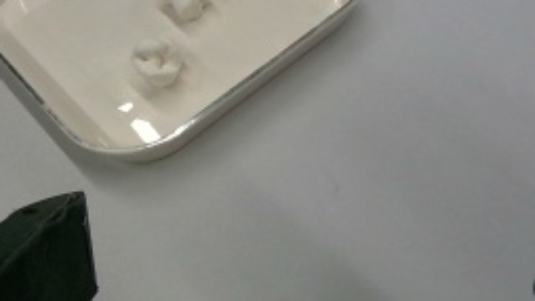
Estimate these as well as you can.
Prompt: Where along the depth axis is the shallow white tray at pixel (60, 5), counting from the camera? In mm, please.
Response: Its depth is about 228 millimeters.

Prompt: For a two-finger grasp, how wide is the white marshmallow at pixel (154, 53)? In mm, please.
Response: 20 millimeters or so.

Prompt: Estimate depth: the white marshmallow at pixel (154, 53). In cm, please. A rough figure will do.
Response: I'd estimate 18 centimeters.

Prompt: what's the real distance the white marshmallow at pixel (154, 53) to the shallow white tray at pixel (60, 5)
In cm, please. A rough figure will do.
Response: 8 centimeters

